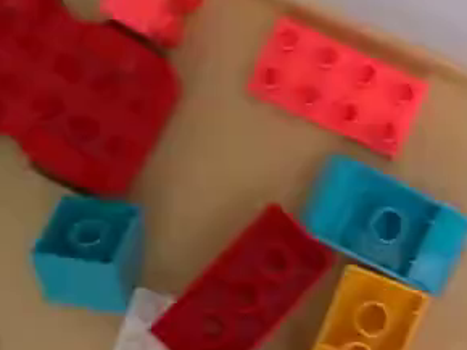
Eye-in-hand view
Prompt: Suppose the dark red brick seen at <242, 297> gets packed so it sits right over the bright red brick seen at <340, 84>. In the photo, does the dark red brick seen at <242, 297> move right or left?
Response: Right.

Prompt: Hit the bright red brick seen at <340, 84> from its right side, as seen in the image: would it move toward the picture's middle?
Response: Yes.

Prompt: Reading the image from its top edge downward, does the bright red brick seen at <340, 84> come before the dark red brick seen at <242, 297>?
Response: Yes.

